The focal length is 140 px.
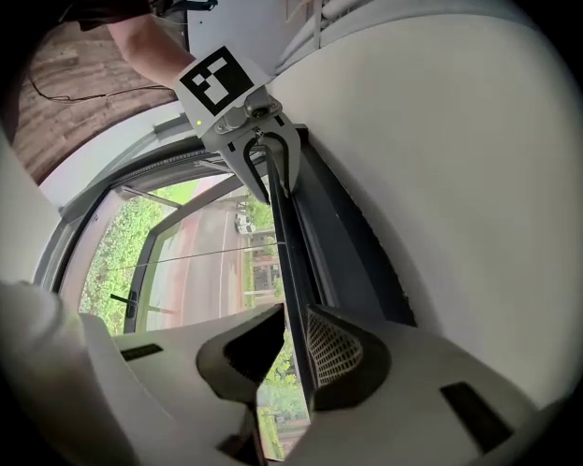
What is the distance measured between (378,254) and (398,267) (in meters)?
0.028

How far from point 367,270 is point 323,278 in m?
0.049

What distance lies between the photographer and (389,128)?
11.7 cm

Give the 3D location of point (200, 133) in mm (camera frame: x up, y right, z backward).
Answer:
(116, -105, -128)

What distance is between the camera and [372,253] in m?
0.154

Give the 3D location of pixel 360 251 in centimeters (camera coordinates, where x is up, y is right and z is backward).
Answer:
(-2.1, 7.9, -15.1)

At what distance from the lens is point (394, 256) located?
0.146 m

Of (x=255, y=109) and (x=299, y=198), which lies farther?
(x=299, y=198)

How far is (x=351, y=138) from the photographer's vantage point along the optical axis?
0.193 m

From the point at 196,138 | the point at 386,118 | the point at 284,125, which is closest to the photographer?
the point at 386,118

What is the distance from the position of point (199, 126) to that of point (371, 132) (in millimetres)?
209

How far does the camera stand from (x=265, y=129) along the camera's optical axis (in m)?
0.155

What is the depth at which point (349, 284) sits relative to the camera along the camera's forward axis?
0.136m

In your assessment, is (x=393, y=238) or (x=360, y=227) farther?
(x=360, y=227)

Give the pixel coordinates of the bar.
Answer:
(288,266)

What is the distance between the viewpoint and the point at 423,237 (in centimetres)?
10.4

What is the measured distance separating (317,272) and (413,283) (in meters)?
0.105

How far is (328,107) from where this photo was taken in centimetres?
23.5
